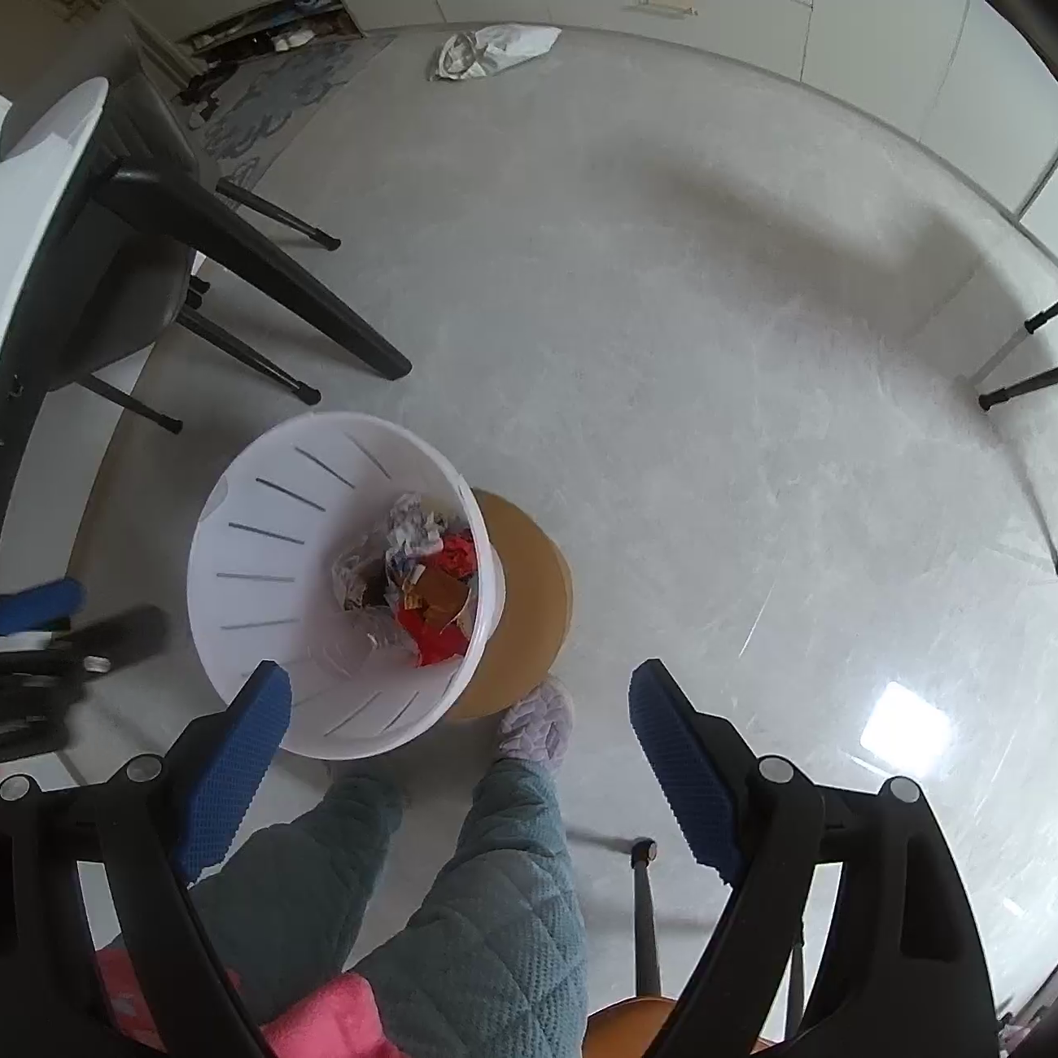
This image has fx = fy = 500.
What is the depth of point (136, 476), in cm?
116.2
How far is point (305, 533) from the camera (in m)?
0.47
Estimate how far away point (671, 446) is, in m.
0.78
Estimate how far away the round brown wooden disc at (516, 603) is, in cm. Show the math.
Physical span ~ 24.0 cm
Edge pixels: (506, 707), (526, 514)
Apparent span = sqrt((526 - 506)**2 + (707 - 514)**2) = 194 px
Distance from the camera = focal length * physical span / apparent span = 500 * 24.0 / 194 = 61.9 cm
